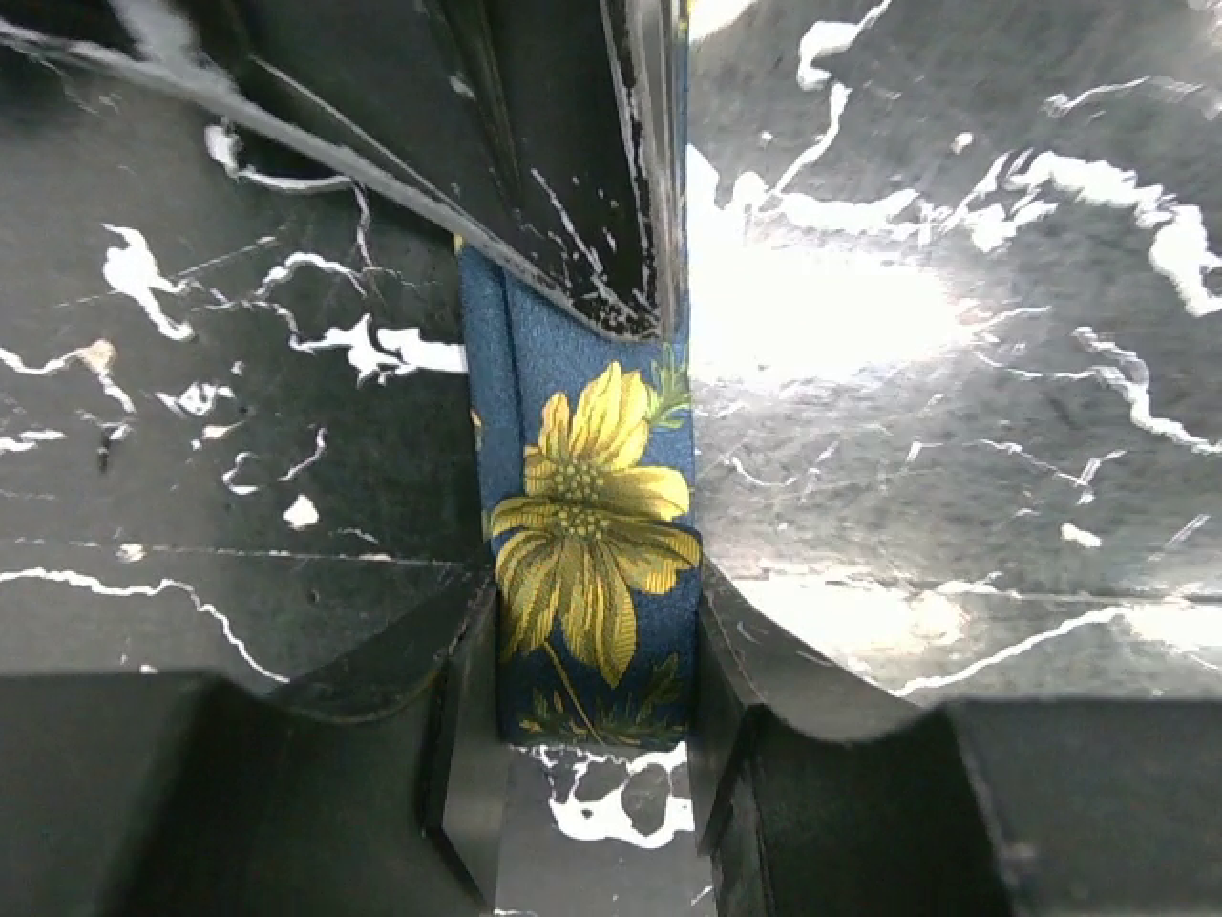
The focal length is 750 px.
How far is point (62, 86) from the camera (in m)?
0.137
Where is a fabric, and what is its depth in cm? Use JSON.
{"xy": [579, 411], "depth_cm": 12.4}
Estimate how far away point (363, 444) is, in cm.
15.0
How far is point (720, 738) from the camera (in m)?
0.080
